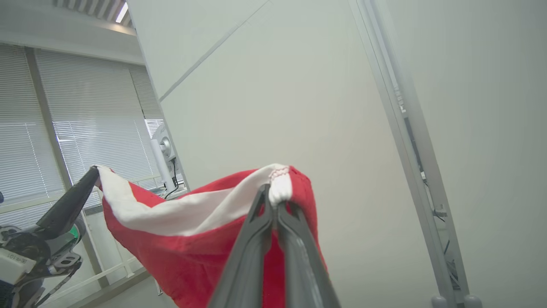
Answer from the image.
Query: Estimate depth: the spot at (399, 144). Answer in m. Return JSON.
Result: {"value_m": 0.404}
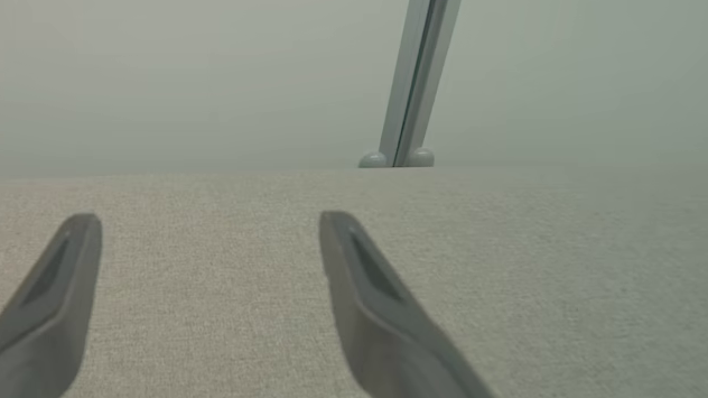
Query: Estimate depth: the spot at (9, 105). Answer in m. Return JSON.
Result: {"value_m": 0.600}
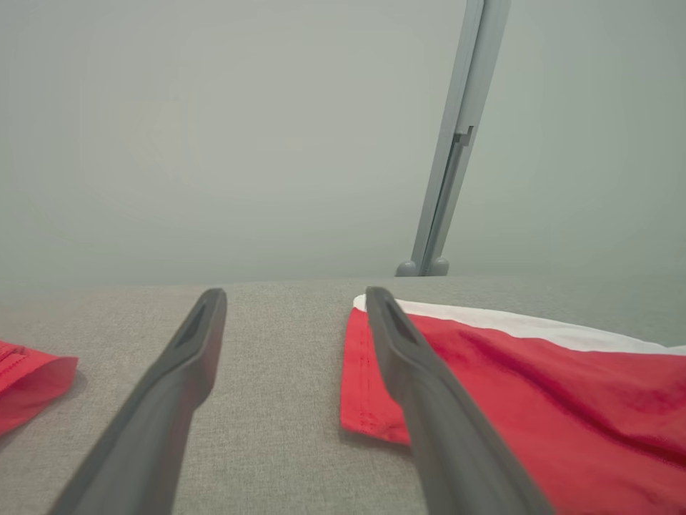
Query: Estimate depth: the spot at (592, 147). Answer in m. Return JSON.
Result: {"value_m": 0.717}
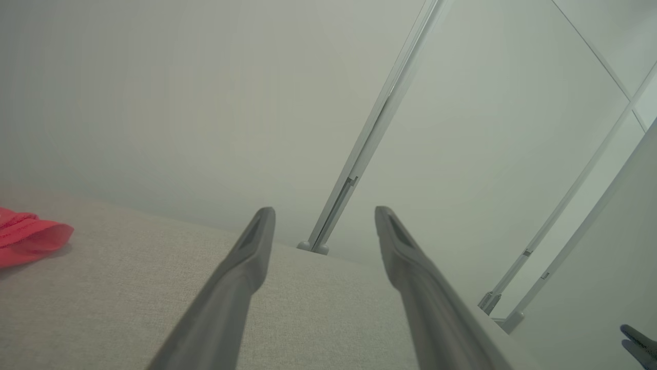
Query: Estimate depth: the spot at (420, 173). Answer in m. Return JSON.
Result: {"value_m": 0.855}
